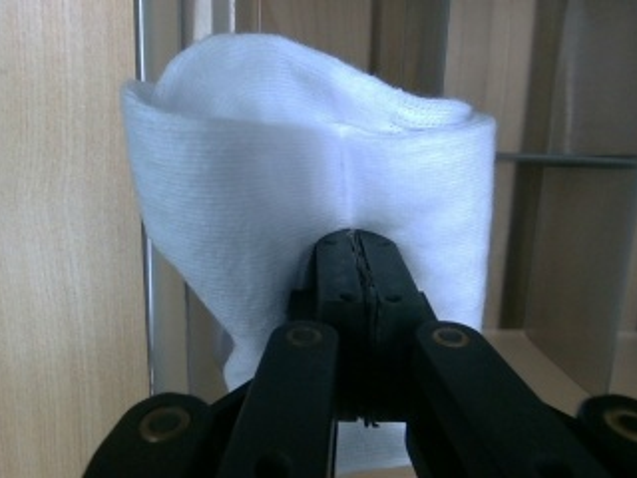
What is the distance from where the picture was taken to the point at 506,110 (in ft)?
0.545

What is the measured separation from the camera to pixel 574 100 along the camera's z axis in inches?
6.54

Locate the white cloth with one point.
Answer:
(313, 188)

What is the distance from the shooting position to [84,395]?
0.184 metres

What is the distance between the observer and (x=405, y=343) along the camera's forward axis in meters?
0.078

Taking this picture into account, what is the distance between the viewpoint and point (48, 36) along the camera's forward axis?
0.159 metres

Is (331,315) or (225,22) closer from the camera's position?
(331,315)

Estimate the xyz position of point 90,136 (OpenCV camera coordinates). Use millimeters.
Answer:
(-88, -40, 166)

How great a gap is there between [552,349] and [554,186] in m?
0.067

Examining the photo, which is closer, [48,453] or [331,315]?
[331,315]

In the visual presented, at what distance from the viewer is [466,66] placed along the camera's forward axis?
163 millimetres

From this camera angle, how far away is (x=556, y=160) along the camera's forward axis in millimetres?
165

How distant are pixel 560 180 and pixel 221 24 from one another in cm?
14.1

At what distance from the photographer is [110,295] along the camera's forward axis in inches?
6.96

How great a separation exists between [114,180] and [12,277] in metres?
0.059

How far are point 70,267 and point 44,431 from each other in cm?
7.5

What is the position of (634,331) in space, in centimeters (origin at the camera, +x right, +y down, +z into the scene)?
(13.5, 4.0, 18.5)
